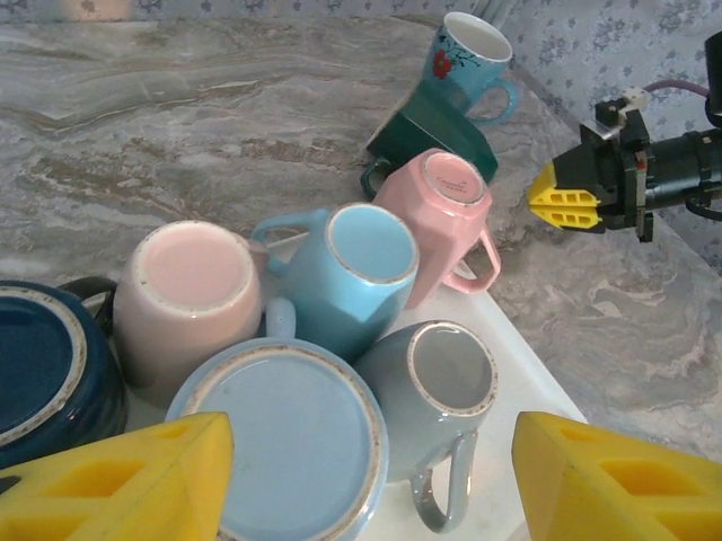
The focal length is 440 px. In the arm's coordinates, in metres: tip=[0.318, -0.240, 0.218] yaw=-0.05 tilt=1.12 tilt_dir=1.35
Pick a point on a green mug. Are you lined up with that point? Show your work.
Green mug: at (424, 123)
Going straight down, the gripper lands at: (280, 515)
Gap right in the picture ≈ 0.090 m
Gap up in the picture ≈ 0.310 m
Picture right, in the arm's axes = (cos(yaw), sin(yaw)) = (cos(-0.05), sin(-0.05)) = (0.999, -0.050)
Picture up, in the arm's axes = (-sin(yaw), cos(yaw)) = (0.050, 0.999)
Move = gap right · picture right + gap up · picture up = 0.090 · (0.999, -0.050) + 0.310 · (0.050, 0.999) = (0.105, 0.305) m
New position = tip + move = (0.318, -0.240) + (0.105, 0.305) = (0.423, 0.065) m
Length of the move = √(0.105² + 0.305²) = 0.323 m
Lined up (within 0.02 m)? 0.323 ≥ 0.02, so no
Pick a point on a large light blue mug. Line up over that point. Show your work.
Large light blue mug: at (469, 53)
Going straight down, the gripper lands at: (280, 515)
Gap right in the picture ≈ 0.133 m
Gap up in the picture ≈ 0.405 m
Picture right, in the arm's axes = (cos(yaw), sin(yaw)) = (cos(-0.05), sin(-0.05)) = (0.999, -0.050)
Picture up, in the arm's axes = (-sin(yaw), cos(yaw)) = (0.050, 0.999)
Move = gap right · picture right + gap up · picture up = 0.133 · (0.999, -0.050) + 0.405 · (0.050, 0.999) = (0.153, 0.398) m
New position = tip + move = (0.318, -0.240) + (0.153, 0.398) = (0.471, 0.158) m
Length of the move = √(0.153² + 0.398²) = 0.426 m
Lined up before moving (within 0.02 m)? 0.426 ≥ 0.02, so no
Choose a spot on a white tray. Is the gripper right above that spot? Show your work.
White tray: at (527, 386)
Going straight down, the gripper lands at: (280, 515)
Gap right in the picture ≈ 0.203 m
Gap up in the picture ≈ 0.114 m
Picture right, in the arm's axes = (cos(yaw), sin(yaw)) = (cos(-0.05), sin(-0.05)) = (0.999, -0.050)
Picture up, in the arm's axes = (-sin(yaw), cos(yaw)) = (0.050, 0.999)
Move = gap right · picture right + gap up · picture up = 0.203 · (0.999, -0.050) + 0.114 · (0.050, 0.999) = (0.208, 0.104) m
New position = tip + move = (0.318, -0.240) + (0.208, 0.104) = (0.526, -0.136) m
Length of the move = √(0.208² + 0.104²) = 0.233 m
Lined up (within 0.02 m)? 0.233 ≥ 0.02, so no
